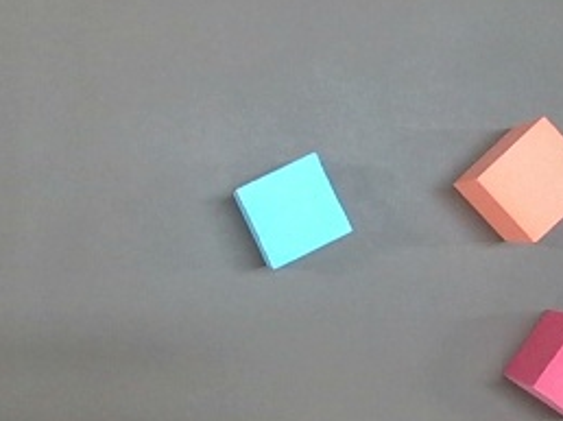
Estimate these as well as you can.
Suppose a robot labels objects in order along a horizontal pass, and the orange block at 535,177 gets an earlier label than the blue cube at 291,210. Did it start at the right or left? Right
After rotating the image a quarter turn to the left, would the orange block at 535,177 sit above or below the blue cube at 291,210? Above
